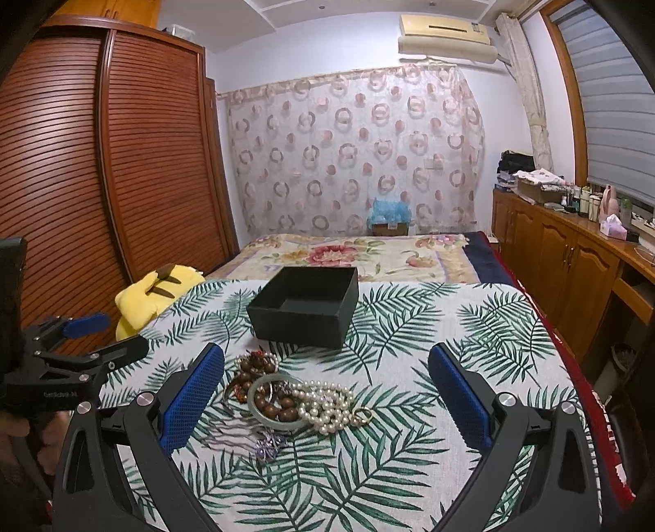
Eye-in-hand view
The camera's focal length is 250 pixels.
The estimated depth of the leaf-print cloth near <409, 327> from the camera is 33 cm.
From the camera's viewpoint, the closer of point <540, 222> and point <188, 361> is point <188, 361>.
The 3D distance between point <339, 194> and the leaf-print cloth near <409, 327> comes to 196 cm.
